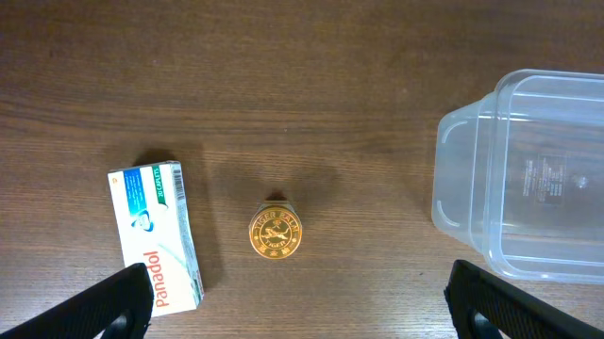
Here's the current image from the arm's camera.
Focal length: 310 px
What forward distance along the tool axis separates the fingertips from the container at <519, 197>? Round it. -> roughly 0.18 m
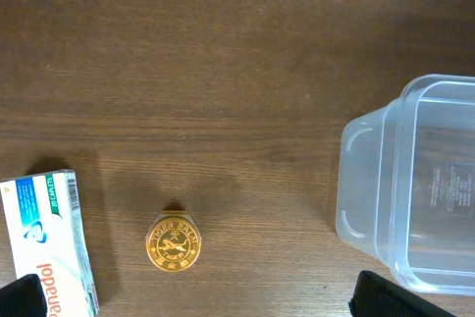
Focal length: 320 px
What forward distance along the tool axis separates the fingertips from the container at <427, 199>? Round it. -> roughly 0.19 m
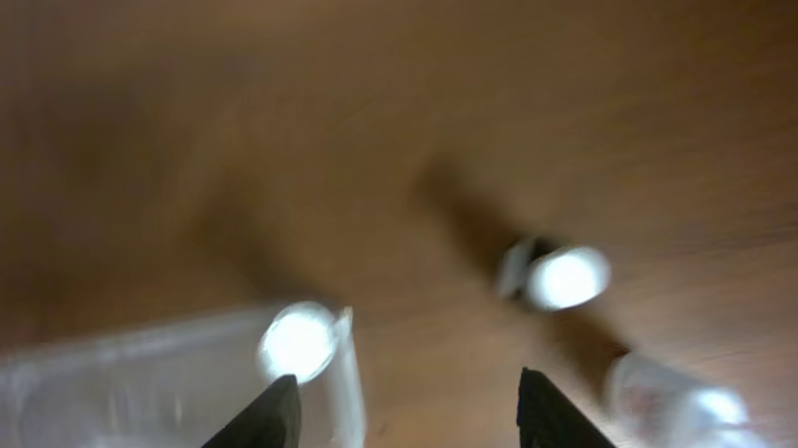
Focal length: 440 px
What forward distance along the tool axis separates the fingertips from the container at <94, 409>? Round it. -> roughly 0.19 m
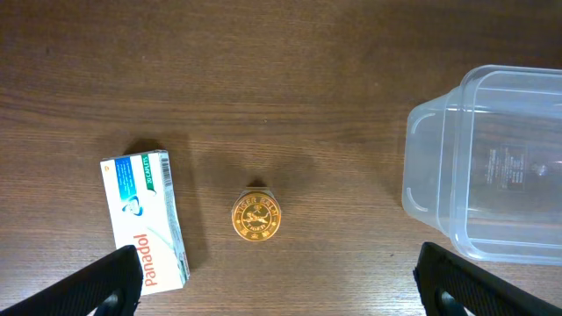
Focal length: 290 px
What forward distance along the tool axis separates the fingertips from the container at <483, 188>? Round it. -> roughly 0.18 m
